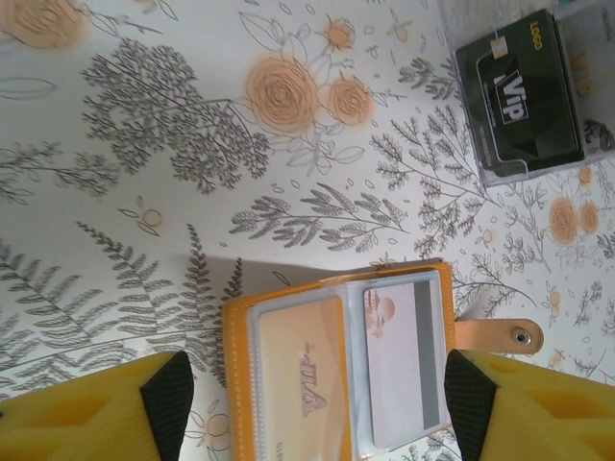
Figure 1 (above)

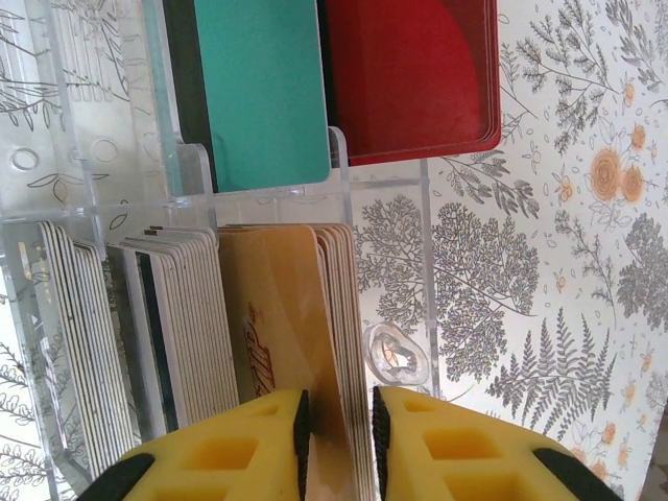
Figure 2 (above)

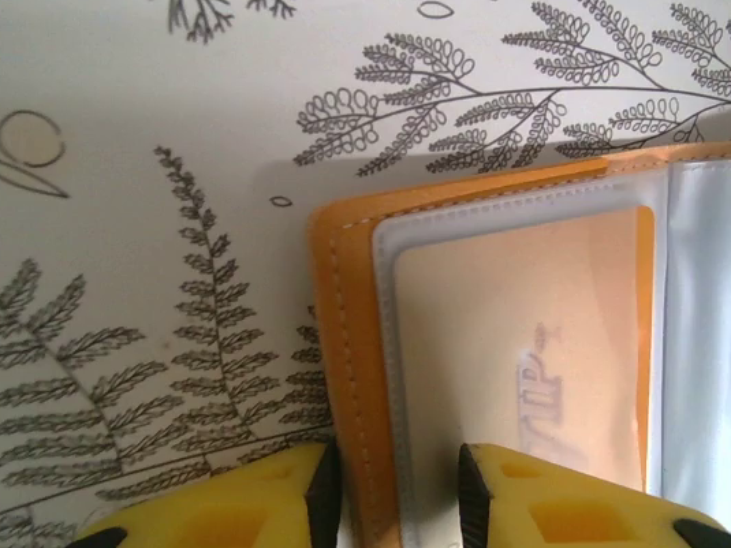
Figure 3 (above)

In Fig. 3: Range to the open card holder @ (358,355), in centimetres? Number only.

8.5

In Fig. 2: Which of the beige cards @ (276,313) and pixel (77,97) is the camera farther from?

pixel (77,97)

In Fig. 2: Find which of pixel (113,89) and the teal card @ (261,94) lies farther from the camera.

pixel (113,89)

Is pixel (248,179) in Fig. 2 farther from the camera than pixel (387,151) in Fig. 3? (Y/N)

Y.

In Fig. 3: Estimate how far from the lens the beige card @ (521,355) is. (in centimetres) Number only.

9.5

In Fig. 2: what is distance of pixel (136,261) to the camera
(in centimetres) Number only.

9.2

